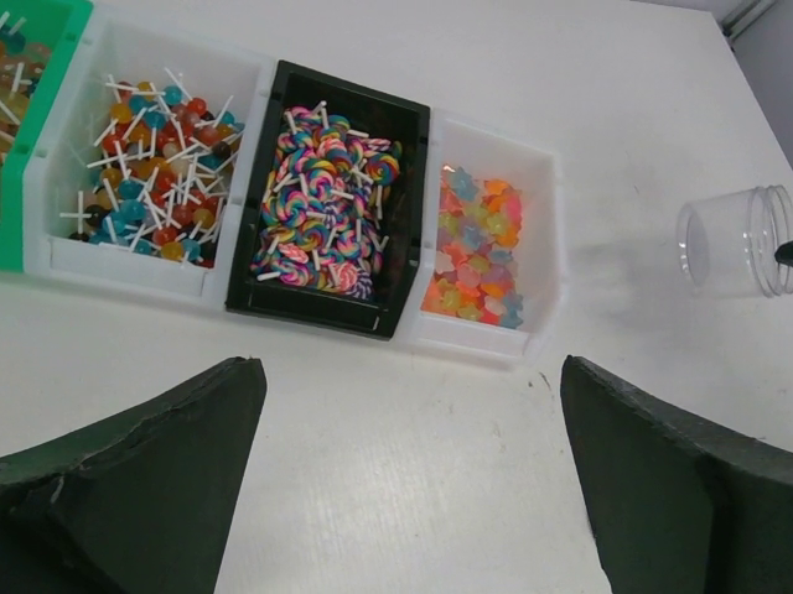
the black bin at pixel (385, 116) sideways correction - 2 cm to the left.
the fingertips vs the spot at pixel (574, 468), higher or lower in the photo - Higher.
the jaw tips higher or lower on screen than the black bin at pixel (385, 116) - Lower.
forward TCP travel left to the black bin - 30 cm.
